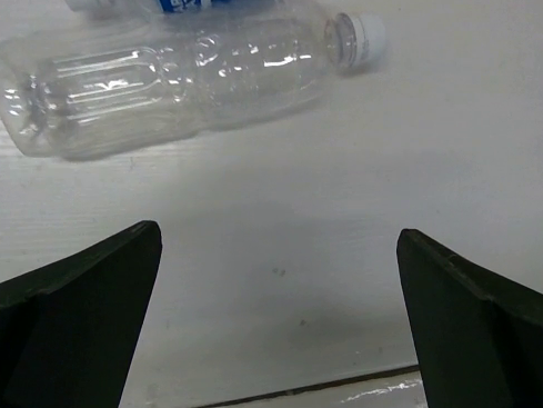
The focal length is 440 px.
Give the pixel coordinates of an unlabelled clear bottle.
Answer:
[161, 82]

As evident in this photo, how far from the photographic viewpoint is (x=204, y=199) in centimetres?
28.1

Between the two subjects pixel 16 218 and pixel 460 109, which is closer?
pixel 16 218

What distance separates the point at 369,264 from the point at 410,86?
0.129 metres

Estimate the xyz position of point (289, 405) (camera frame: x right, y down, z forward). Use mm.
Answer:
(12, 137, 301)

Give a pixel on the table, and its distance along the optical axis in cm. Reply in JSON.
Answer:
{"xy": [494, 138], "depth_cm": 31.7}

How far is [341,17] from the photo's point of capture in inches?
9.81

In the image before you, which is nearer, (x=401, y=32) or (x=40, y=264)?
(x=40, y=264)

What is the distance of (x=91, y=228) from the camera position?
27.0 centimetres

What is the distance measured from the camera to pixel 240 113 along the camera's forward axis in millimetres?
278

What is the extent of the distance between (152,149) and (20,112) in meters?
0.076

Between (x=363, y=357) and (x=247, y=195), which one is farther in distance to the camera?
(x=363, y=357)

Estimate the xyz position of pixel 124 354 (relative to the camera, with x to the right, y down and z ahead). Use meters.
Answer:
(-0.041, 0.042, 0.126)

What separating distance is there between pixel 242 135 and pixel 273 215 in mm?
56

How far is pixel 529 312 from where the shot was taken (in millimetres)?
74

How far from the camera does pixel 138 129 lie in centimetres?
26.9

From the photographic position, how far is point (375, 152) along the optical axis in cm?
30.0

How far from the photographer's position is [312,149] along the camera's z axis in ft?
0.955

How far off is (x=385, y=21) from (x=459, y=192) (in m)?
0.134
